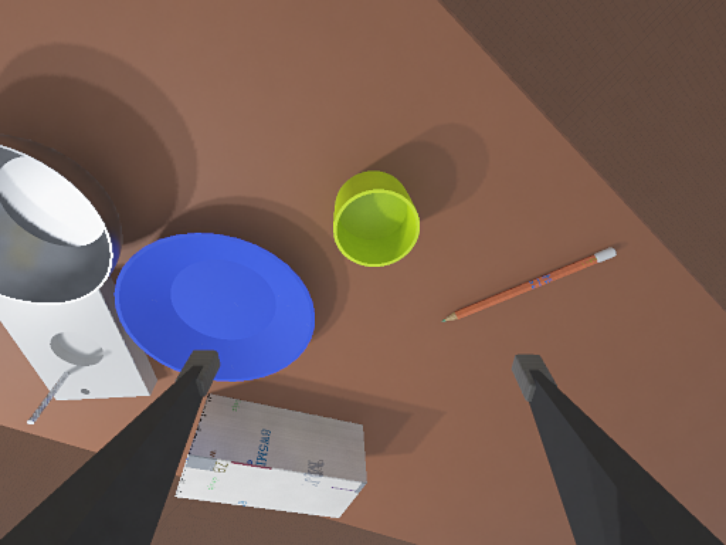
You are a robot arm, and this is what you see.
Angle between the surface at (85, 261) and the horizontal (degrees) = 46
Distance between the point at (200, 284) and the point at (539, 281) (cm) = 27.6
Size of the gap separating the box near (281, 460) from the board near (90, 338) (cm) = 4.8
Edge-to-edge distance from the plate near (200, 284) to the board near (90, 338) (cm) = 1.0
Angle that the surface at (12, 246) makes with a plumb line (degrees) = 43
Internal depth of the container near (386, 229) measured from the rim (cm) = 3.2
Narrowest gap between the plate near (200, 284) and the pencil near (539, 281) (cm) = 11.3
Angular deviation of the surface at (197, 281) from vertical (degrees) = 90
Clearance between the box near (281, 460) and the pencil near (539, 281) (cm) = 16.6
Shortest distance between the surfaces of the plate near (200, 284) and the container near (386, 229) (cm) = 4.2
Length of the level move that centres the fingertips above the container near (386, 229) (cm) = 2.4
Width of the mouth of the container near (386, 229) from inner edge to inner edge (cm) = 5.2
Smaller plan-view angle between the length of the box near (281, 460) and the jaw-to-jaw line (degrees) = 23
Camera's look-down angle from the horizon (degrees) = 56
